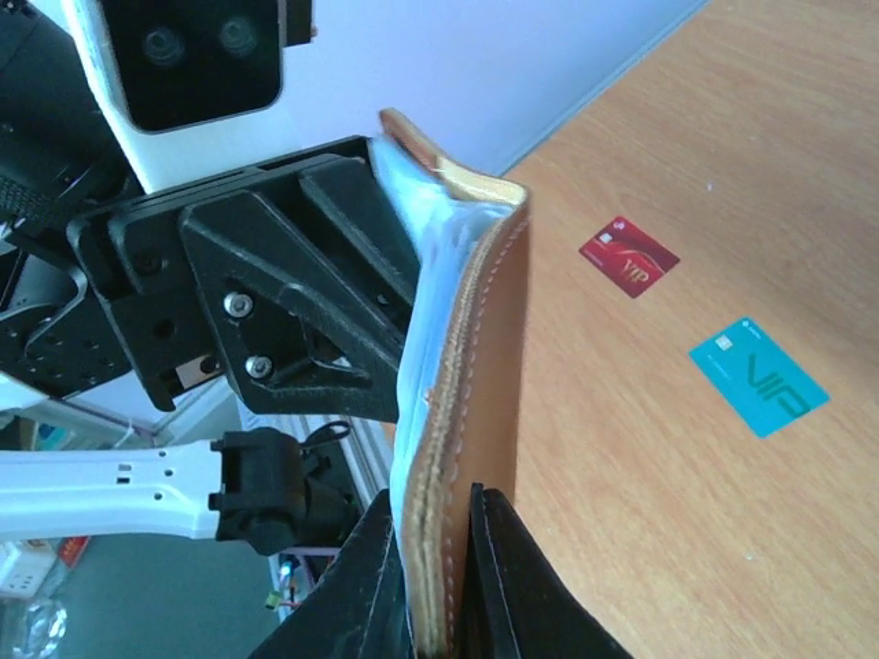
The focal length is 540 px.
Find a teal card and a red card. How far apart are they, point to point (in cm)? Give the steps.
Teal card: pixel (764, 385), depth: about 39.0 cm
Red card: pixel (621, 250), depth: about 50.7 cm
Gap in the image plane: about 13.1 cm
Depth gap = 50.7 - 39.0 = 11.7 cm
Distance = sqrt(gap in the image plane^2 + depth gap^2) = sqrt(13.1^2 + 11.7^2) = 17.6 cm
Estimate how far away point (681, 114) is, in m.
0.546
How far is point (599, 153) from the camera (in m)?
0.580
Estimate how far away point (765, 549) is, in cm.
34.5
